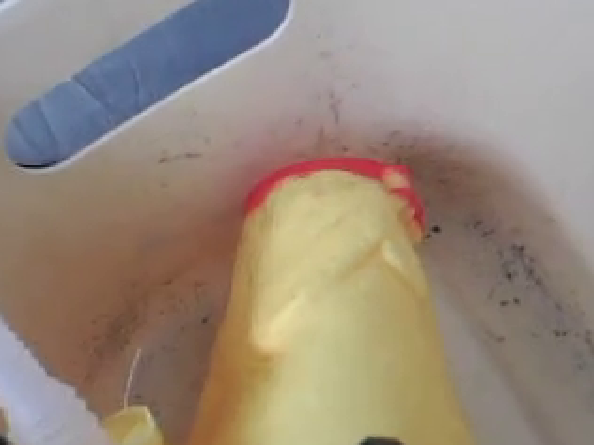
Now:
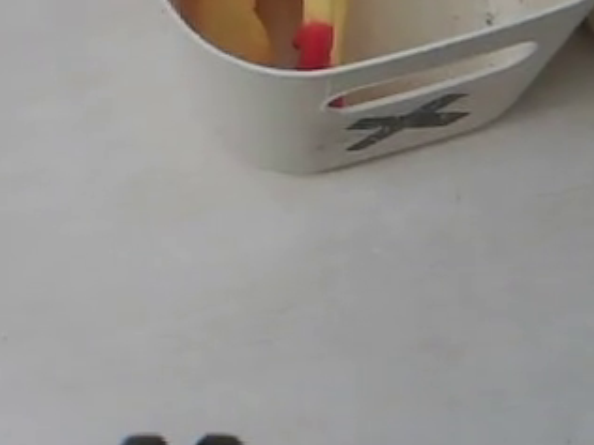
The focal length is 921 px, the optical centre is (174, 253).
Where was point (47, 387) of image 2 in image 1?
out of view
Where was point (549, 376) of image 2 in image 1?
out of view
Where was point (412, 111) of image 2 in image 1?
out of view
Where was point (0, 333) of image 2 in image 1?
out of view
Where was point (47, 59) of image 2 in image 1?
out of view
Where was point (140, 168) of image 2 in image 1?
out of view
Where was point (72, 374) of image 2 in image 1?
out of view
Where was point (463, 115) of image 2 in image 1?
out of view
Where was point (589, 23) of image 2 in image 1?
out of view
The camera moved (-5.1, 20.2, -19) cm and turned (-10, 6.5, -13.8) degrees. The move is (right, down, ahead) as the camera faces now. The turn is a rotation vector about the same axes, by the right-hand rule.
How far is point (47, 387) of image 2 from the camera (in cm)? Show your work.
Match in image 1: out of view, so can't triangulate
Estimated depth ≈ 43.7 cm
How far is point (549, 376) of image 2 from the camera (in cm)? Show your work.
Match in image 1: out of view, so can't triangulate
Estimated depth ≈ 40.8 cm
